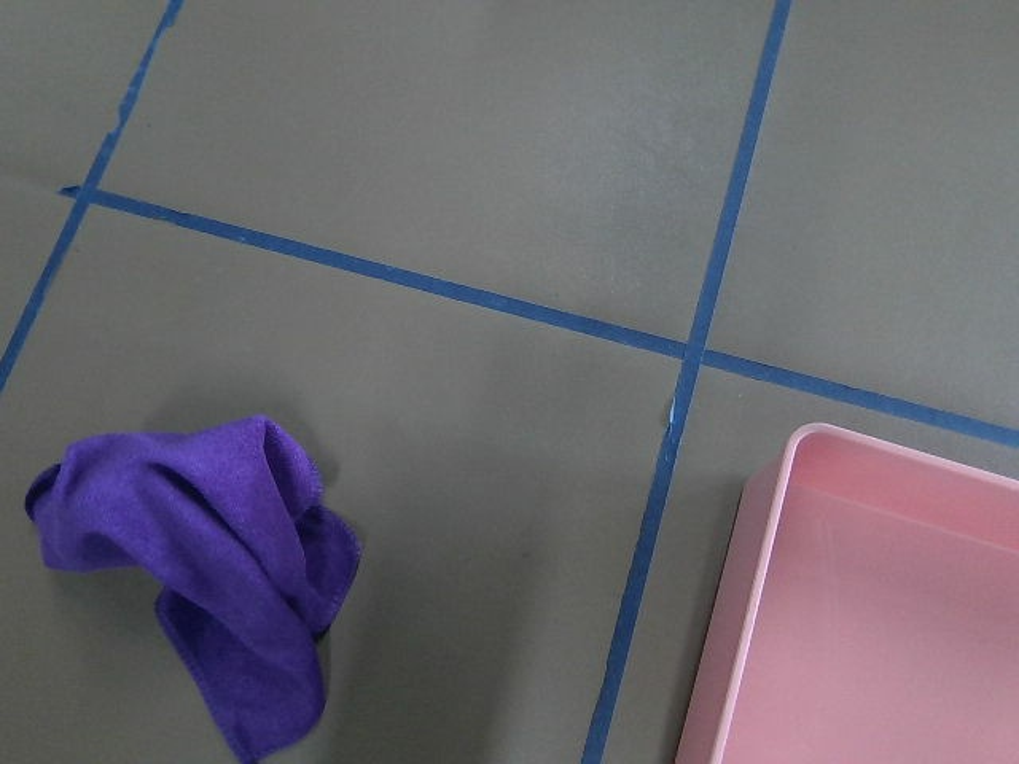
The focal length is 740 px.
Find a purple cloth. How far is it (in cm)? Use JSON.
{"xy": [209, 557], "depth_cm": 35.2}
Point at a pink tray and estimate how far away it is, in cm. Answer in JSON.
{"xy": [860, 605], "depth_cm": 39.4}
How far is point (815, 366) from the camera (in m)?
0.429
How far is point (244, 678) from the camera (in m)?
0.399
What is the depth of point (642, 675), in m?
0.395
